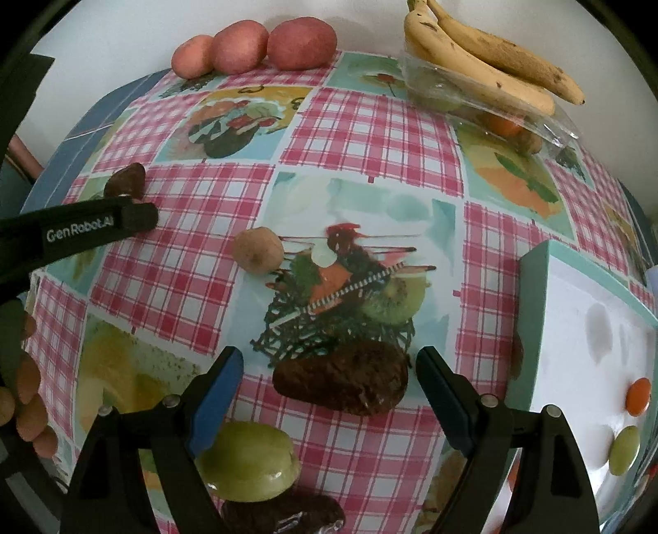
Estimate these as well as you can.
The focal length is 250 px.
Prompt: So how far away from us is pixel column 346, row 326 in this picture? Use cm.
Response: 12.2 cm

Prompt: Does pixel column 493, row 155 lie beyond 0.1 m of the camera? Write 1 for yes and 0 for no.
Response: 1

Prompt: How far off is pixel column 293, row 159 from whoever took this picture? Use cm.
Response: 15.1 cm

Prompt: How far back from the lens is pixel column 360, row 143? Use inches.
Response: 6.1 in

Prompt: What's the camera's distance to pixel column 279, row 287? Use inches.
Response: 5.0 in

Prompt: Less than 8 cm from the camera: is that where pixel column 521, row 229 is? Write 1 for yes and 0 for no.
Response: 0

